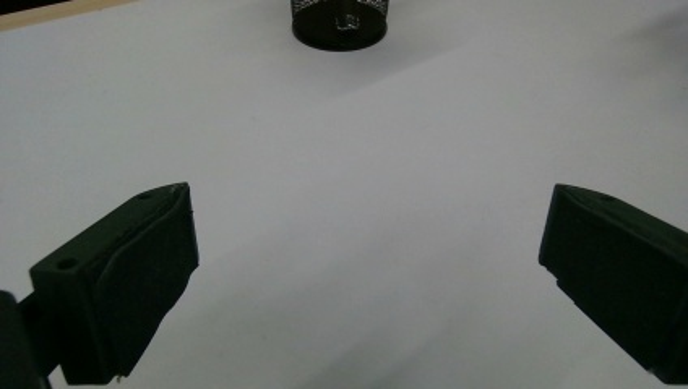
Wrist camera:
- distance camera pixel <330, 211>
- roughly 0.185 m
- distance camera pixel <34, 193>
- roughly 0.188 m
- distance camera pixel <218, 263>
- roughly 0.165 m
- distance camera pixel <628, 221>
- roughly 0.072 m
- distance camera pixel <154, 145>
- roughly 0.214 m
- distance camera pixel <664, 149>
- roughly 0.220 m
